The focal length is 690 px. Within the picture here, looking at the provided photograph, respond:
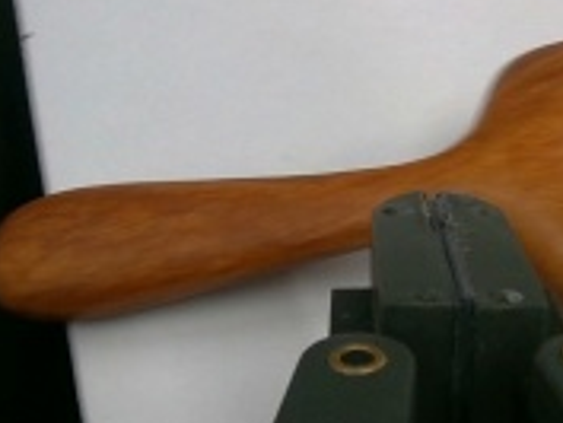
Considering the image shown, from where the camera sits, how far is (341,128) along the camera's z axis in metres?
0.189

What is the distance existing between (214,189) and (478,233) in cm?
7.8

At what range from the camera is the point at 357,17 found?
0.219 meters

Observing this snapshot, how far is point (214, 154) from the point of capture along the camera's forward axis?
0.606 ft

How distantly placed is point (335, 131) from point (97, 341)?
0.081 m

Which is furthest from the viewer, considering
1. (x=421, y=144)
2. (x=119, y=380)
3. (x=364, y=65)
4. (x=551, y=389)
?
(x=364, y=65)

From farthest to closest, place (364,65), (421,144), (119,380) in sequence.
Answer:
(364,65) > (421,144) > (119,380)

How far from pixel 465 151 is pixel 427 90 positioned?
60 millimetres

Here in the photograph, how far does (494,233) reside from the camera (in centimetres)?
9.9

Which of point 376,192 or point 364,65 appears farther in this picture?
point 364,65

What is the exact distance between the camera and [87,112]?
195 millimetres

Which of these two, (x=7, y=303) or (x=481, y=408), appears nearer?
(x=481, y=408)

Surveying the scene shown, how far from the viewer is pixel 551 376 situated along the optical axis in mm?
67

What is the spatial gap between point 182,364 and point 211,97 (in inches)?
3.17

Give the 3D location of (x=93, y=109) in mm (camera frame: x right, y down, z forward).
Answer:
(-49, -27, 196)

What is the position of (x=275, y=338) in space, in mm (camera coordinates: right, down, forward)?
(-1, 28, 151)

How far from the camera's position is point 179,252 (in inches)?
6.13

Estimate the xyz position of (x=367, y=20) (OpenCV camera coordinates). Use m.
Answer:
(0.027, -0.059, 0.218)

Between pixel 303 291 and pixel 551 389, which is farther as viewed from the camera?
pixel 303 291

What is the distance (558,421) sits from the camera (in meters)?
0.063

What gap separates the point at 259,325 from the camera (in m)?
0.153

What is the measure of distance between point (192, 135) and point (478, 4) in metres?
0.105

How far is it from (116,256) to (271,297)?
0.035 meters
